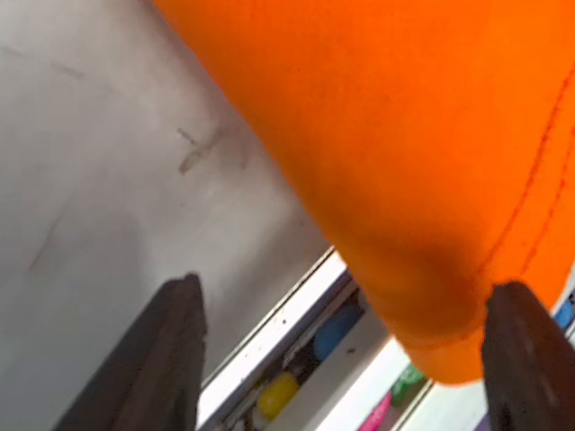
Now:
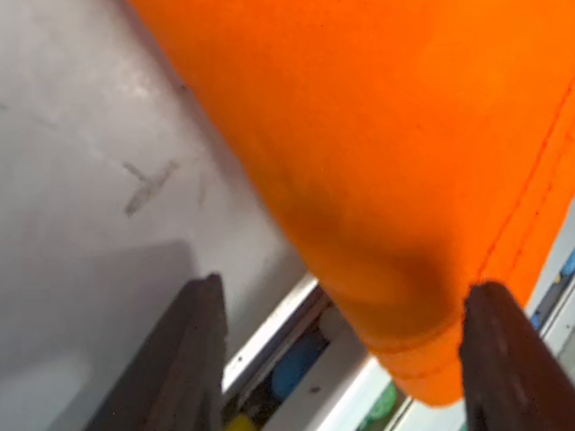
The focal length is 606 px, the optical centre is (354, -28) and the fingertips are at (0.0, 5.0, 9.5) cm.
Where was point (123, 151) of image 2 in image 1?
[177, 118]
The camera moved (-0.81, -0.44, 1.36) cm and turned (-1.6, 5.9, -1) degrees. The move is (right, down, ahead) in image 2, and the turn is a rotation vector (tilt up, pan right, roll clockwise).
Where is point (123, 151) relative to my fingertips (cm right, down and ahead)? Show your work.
In image 1: (177, 118)
Lens distortion: small
Without the rotation = (177, 118) rotated by (1.6, -5.9, 1) degrees = (106, 101)
Shift in y = 101 - 151 = -50 px
Pixels from centre = 101 - (-28) = 129 px
Depth = (focal length * move down - pixels from centre * move ahead) / shift = (606 * (-0.44) - 129 * 1.36) / (-50) = (-266.64 - 175.44) / (-50) = -442.08 / (-50) = 8.8 cm
Right of the camera = (x - centre x) * depth / focal length = (123 - 354) * 8.8 / 606 = -3.4 cm
Down from the camera = (y - centre y) * depth / focal length = (151 - (-28)) * 8.8 / 606 = 2.6 cm
From the fingertips = (right, down, depth) - fingertips = (-3.4, 2.6, 8.8) - (0.0, 5.0, 9.5) = (-3.4, -2.4, -0.7) cm
Between the fingers? no
